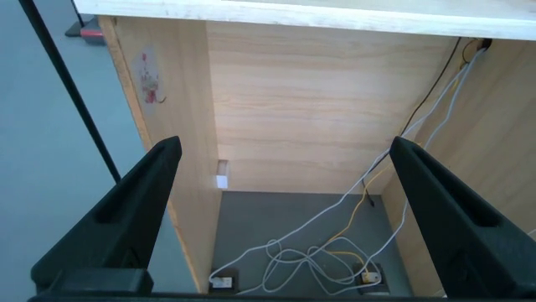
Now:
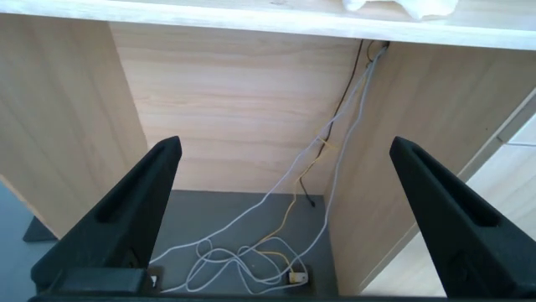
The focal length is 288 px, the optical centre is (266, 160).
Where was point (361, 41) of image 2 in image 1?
[457, 41]
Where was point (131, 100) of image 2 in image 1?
[212, 103]
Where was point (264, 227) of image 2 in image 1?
[329, 227]
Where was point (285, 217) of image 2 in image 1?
[347, 217]
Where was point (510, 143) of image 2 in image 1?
out of view
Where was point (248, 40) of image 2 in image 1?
[341, 43]
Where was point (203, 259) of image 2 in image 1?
[275, 260]
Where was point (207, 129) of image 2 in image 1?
[280, 131]
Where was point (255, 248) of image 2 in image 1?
[324, 248]
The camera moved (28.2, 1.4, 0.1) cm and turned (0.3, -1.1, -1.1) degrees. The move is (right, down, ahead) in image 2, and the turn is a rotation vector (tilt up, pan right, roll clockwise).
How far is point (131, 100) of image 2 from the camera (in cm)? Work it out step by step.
Match in image 1: (212, 103)
Lens distortion: small
Without the rotation = (212, 103) rotated by (-0.3, 1.1, 1.1) degrees = (219, 104)
Parallax in x = 219 - 131 = 88 px
Pixels from centre = 219 - 266 = -47 px
Depth = (focal length × move right - pixels from centre × move ahead) / parallax = (288 × 28.2 - (-47) × 0.1) / 88 = (8121.6 - (-4.7)) / 88 = 8126.3 / 88 = 92.3 cm
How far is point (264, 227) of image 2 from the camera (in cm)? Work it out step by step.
Match in image 1: (329, 227)
Lens distortion: small
Without the rotation = (329, 227) rotated by (-0.3, 1.1, 1.1) degrees = (334, 230)
Parallax in x = 334 - 264 = 70 px
Pixels from centre = 334 - 266 = 68 px
Depth = (focal length × move right - pixels from centre × move ahead) / parallax = (288 × 28.2 - 68 × 0.1) / 70 = (8121.6 - 6.8) / 70 = 8114.8 / 70 = 115.9 cm
